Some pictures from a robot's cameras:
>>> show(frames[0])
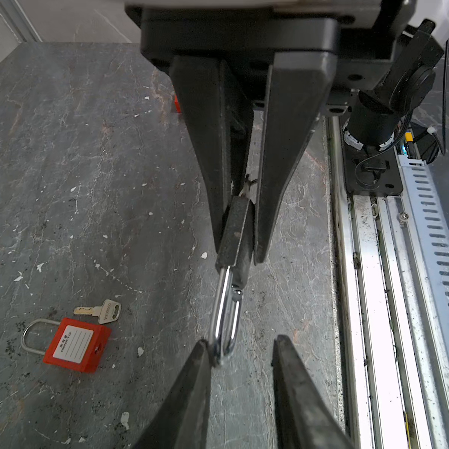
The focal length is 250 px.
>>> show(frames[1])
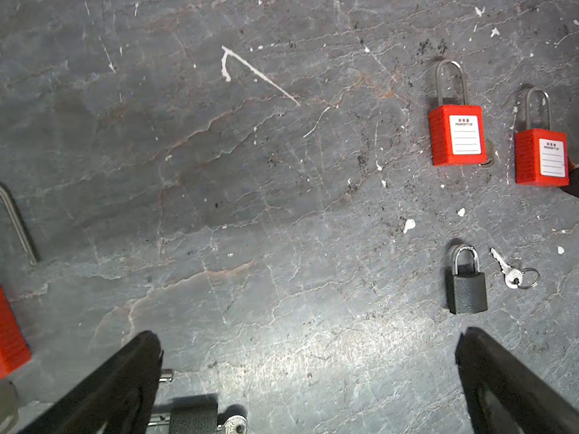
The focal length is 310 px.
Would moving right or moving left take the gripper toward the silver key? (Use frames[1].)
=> right
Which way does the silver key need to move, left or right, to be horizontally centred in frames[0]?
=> right
